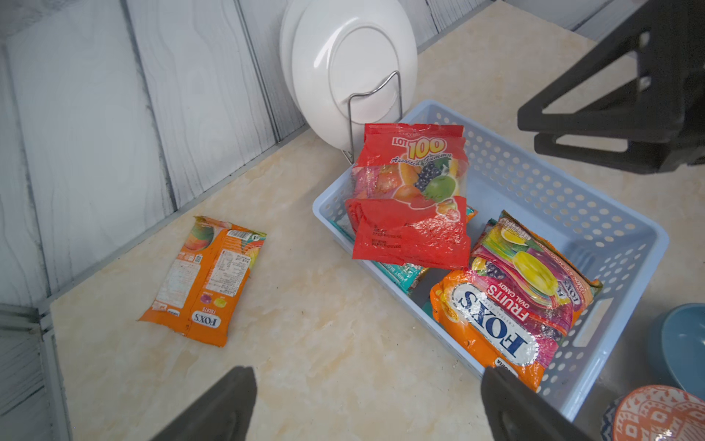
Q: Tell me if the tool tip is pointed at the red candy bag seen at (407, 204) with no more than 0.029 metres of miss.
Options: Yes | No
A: No
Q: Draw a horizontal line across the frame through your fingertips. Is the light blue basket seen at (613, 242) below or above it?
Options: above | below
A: above
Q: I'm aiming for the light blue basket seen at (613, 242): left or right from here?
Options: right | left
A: right
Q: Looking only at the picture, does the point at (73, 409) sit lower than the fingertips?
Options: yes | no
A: yes
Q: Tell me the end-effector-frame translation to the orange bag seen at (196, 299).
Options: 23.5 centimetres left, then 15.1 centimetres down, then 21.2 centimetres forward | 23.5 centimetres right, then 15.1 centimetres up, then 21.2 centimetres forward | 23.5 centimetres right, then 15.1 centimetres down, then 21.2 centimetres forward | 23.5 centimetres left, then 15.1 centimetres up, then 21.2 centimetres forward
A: 23.5 centimetres left, then 15.1 centimetres down, then 21.2 centimetres forward
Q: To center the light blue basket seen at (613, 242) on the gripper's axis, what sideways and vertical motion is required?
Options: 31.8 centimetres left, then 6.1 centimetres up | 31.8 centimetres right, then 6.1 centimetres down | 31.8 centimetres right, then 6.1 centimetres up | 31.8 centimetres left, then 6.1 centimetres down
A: 31.8 centimetres right, then 6.1 centimetres down
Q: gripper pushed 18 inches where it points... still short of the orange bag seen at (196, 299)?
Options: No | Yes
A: No
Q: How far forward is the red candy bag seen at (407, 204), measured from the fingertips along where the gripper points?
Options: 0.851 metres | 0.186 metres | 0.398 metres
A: 0.186 metres
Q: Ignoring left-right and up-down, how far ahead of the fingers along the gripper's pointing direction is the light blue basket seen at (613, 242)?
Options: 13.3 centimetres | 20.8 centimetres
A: 20.8 centimetres
